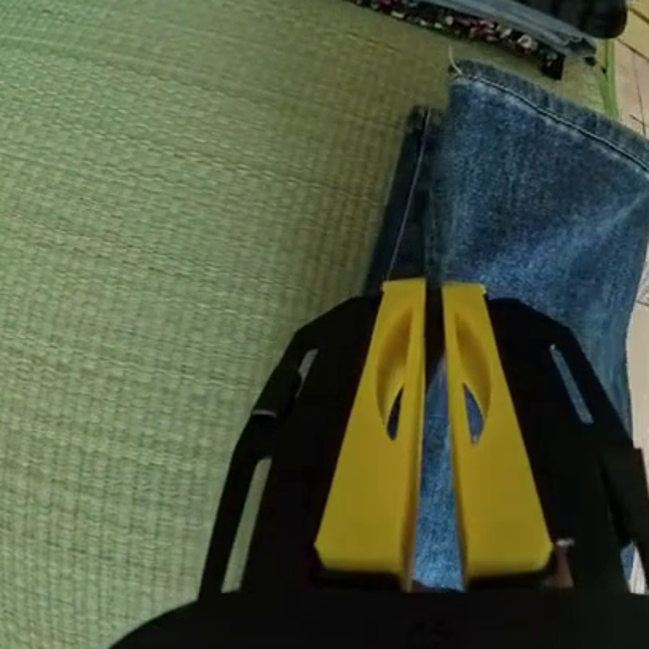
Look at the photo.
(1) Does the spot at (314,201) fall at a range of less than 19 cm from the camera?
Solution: No.
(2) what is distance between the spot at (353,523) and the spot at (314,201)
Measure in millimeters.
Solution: 259 mm.
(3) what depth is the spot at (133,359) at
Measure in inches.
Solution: 10.5 in.
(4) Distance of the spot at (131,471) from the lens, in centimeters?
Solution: 25.6 cm.
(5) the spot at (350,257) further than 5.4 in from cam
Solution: Yes.
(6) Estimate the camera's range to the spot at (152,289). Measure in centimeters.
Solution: 27.5 cm.
